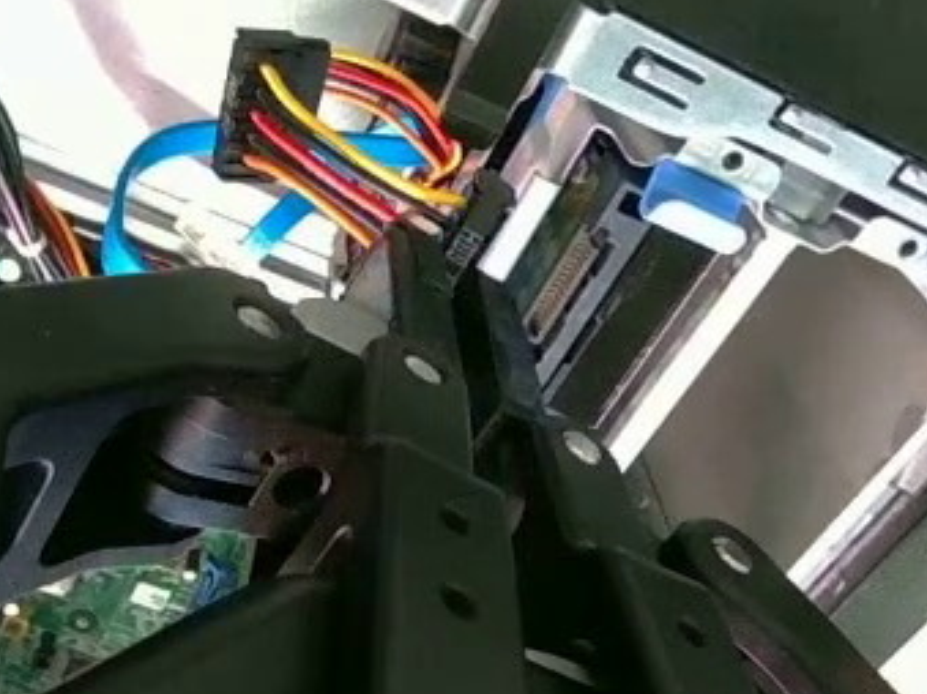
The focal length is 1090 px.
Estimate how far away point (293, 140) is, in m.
0.178
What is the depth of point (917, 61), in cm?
14.5
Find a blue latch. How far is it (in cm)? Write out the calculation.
Position in the image: (690, 206)
Endpoints: (650, 186), (746, 226)
Size in pixels = √((746 - 650)² + (226 - 186)²) = 104 px
True size ≈ 1.6 cm
Depth = focal length × true size / size in pixels = 1090 × 1.6 / 104 = 16.8 cm
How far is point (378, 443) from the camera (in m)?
0.103
